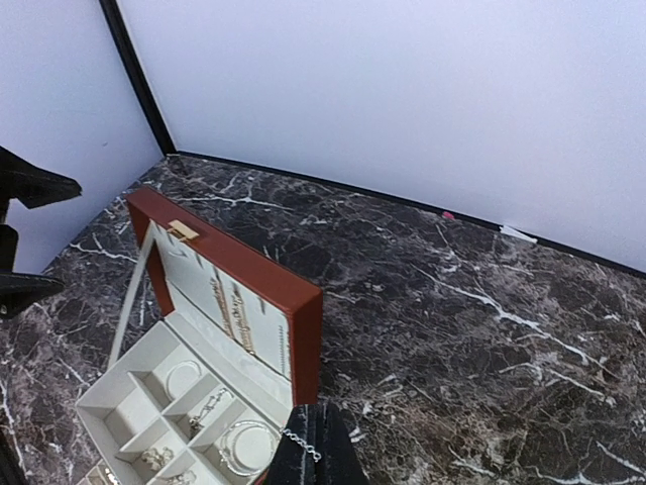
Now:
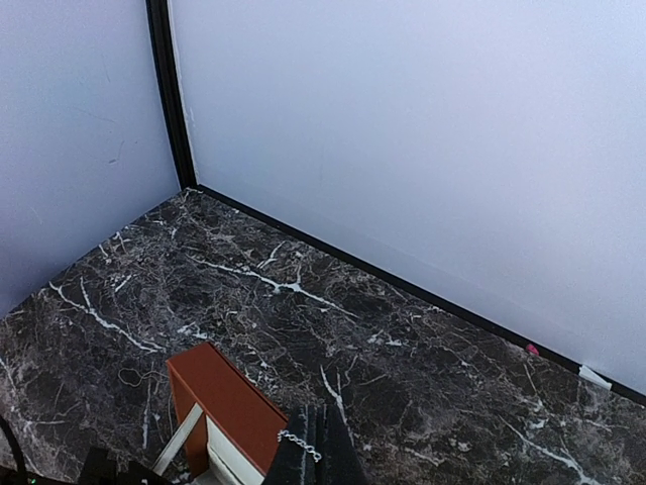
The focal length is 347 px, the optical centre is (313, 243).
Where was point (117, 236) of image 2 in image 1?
[117, 200]
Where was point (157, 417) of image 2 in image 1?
[150, 303]
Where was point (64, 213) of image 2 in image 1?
hidden
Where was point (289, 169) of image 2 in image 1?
[233, 117]
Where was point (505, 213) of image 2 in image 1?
[381, 103]
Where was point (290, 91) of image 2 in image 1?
[218, 59]
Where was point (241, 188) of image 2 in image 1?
[207, 143]
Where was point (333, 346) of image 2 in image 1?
[273, 231]
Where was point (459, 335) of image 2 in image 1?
[376, 210]
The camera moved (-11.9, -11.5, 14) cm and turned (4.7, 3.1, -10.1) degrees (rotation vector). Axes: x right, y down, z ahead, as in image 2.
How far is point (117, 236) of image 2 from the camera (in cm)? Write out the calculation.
Match in image 1: (117, 200)
Lens distortion: too large to triangulate
Estimated depth ≈ 57.6 cm
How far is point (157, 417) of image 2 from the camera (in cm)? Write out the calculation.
Match in image 1: (150, 303)
Lens distortion: too large to triangulate
Estimated depth ≈ 33.6 cm
